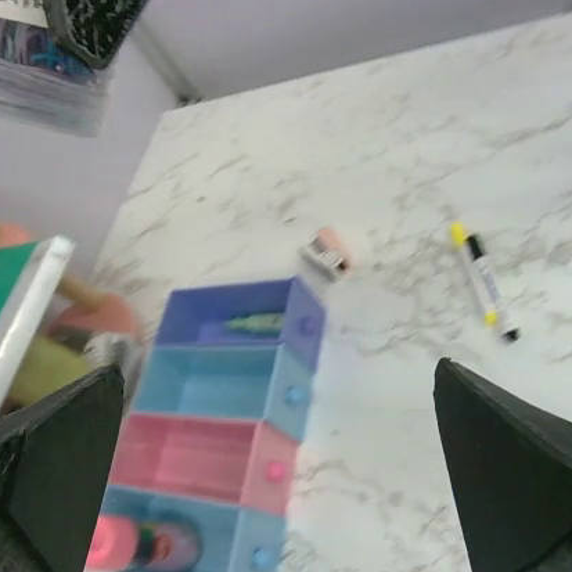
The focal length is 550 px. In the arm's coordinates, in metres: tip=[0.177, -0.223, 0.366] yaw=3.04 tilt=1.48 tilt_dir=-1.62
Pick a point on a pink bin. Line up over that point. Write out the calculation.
Pink bin: pixel (226, 460)
Going straight down, the gripper lands at: (500, 560)
Offset right in the image ≈ -0.249 m
Offset up in the image ≈ 0.112 m
Image right, in the arm's axes = (cos(yaw), sin(yaw)) = (cos(3.04), sin(3.04)) = (-0.995, 0.101)
Image up, in the arm's axes = (-sin(yaw), cos(yaw)) = (-0.101, -0.995)
Move = offset right × image right + offset up × image up = -0.249 × (-0.995, 0.101) + 0.112 × (-0.101, -0.995) = (0.236, -0.137) m
Goal = tip + move = (0.177, -0.223) + (0.236, -0.137) = (0.413, -0.360) m
Distance to move = √(0.236² + (-0.137)²) = 0.273 m
Lined up already (within 0.02 m)? 0.273 ≥ 0.02, so no
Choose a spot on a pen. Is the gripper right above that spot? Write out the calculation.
Pen: pixel (470, 244)
Going straight down, the gripper lands at: (500, 560)
Offset right in the image ≈ 0.033 m (measured parallel to the ground, though from here the point appears left of the landing spot)
Offset up in the image ≈ 0.288 m
Image right, in the arm's axes = (cos(yaw), sin(yaw)) = (cos(3.04), sin(3.04)) = (-0.995, 0.101)
Image up, in the arm's axes = (-sin(yaw), cos(yaw)) = (-0.101, -0.995)
Move = offset right × image right + offset up × image up = 0.033 × (-0.995, 0.101) + 0.288 × (-0.101, -0.995) = (-0.062, -0.283) m
Goal = tip + move = (0.177, -0.223) + (-0.062, -0.283) = (0.115, -0.506) m
Distance to move = √((-0.062)² + (-0.283)²) = 0.290 m
Lined up (within 0.02 m)? 0.290 ≥ 0.02, so no
